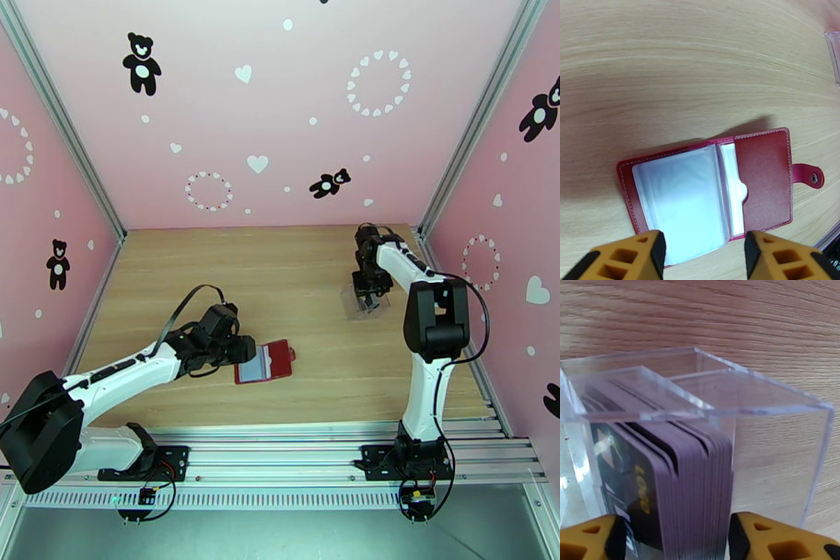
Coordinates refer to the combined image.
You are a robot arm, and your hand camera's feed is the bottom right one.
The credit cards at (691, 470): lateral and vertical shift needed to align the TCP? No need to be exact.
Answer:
right: 2 mm, up: 33 mm
